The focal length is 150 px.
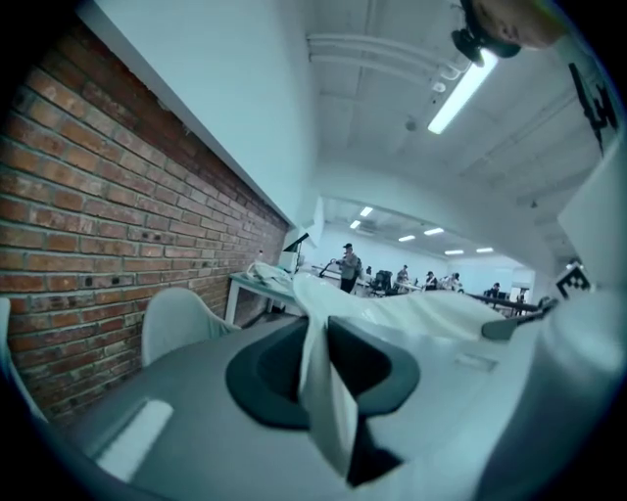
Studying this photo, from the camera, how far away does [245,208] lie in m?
1.070

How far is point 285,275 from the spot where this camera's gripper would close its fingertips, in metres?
1.047

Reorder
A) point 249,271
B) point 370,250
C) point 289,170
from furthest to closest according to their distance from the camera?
point 370,250 > point 289,170 > point 249,271

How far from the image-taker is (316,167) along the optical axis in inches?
93.72

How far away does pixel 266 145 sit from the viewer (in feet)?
2.799

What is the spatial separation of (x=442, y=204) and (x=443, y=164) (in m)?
0.879

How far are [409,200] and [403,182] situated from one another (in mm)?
339

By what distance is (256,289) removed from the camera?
104.0 centimetres

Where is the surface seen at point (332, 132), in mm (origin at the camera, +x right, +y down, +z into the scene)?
(279, -1902, 2090)

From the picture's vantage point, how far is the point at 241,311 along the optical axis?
1369mm

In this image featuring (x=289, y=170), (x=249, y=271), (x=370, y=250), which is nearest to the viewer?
(x=249, y=271)

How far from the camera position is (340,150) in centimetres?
238.3

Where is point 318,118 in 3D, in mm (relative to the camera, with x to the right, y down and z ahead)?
(45, -1837, 1727)

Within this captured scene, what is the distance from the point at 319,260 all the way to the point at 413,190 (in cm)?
383.0

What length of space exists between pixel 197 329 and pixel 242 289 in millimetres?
819

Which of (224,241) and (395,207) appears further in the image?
(395,207)

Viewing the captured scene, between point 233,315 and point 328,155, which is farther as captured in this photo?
point 328,155

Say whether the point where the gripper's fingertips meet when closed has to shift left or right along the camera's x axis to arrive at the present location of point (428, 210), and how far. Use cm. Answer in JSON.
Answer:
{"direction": "right", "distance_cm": 197.8}

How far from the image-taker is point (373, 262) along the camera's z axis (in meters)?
5.288

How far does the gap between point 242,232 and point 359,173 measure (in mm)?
2127

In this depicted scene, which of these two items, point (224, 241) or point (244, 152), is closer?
point (244, 152)

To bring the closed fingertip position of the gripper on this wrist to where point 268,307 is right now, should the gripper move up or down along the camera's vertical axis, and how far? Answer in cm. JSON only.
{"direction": "down", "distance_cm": 91.8}

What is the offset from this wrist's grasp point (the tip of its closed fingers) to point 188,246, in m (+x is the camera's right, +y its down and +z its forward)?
(-0.668, -0.056, 0.519)

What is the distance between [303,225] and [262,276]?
4.770ft

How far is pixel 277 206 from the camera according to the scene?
4.529 ft

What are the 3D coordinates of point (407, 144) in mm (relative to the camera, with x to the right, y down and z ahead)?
(1619, -1822, 2064)

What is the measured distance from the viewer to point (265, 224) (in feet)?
4.943
